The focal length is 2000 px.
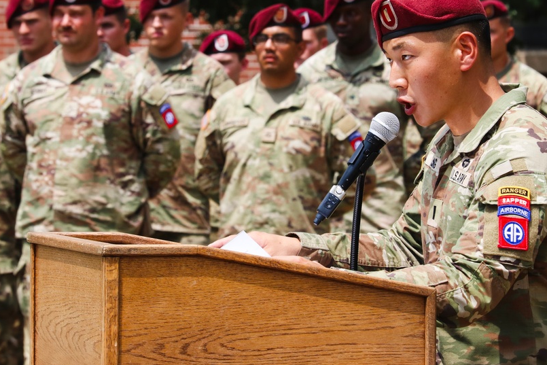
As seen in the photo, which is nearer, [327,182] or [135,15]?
[327,182]

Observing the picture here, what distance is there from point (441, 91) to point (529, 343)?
74cm

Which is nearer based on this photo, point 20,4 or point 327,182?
point 327,182

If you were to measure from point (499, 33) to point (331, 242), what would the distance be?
940 centimetres

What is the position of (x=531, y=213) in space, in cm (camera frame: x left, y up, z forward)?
(-63, -8, 492)

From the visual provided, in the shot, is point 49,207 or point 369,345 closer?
point 369,345

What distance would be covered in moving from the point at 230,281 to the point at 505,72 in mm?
11334

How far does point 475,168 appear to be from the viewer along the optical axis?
5336 millimetres

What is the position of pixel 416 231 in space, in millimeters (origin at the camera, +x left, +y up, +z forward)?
(-444, -151, 6202)

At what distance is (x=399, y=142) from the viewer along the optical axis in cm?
1392

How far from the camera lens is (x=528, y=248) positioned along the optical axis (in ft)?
16.1

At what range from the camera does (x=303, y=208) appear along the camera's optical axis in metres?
11.6

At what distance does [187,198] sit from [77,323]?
9718mm

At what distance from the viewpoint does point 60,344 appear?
5.07m

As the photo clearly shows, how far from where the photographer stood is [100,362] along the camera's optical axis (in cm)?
455

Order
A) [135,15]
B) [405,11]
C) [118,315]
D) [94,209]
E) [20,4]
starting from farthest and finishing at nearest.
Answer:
[135,15] → [20,4] → [94,209] → [405,11] → [118,315]

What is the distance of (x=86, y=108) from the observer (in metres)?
11.5

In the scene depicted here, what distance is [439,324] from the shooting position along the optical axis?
5.48 meters

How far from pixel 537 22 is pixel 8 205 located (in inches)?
751

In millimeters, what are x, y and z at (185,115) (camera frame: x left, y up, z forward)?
(652, 500, 14907)

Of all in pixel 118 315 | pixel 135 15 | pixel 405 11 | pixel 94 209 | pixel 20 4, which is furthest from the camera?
pixel 135 15

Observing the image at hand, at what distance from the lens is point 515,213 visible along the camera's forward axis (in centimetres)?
491

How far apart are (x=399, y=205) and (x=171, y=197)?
195 cm
